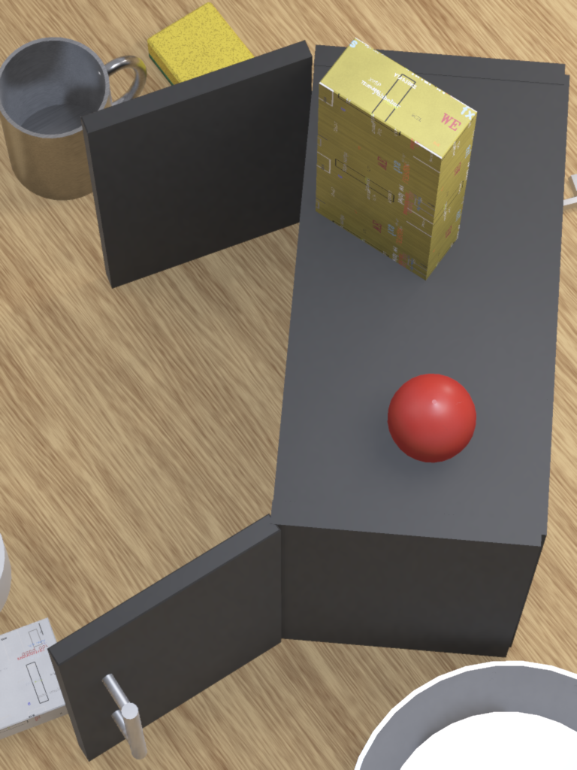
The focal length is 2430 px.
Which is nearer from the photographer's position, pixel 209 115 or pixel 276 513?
pixel 276 513

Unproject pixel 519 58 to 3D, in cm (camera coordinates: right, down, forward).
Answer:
(18.8, -26.6, 198.6)

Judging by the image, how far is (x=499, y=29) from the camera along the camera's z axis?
2.00m

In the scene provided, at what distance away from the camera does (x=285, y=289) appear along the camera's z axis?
1.91 metres

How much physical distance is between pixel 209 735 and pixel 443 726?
17.0 cm

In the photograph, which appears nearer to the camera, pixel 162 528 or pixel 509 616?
pixel 509 616

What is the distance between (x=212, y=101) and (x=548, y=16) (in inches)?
16.56

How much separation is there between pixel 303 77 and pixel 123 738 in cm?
49.3

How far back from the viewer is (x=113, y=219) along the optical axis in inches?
70.80

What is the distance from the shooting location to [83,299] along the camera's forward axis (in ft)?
6.25

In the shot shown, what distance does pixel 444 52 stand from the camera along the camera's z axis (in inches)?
78.25

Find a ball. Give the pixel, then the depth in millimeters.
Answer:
(431, 418), 1528 millimeters

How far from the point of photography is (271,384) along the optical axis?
187.8cm

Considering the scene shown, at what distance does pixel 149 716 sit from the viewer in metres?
1.75

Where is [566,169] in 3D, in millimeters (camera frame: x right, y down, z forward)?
(223, -172, 1948)

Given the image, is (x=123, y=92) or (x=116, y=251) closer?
(x=116, y=251)

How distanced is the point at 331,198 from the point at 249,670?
1.266 ft

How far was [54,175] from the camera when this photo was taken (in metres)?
1.90
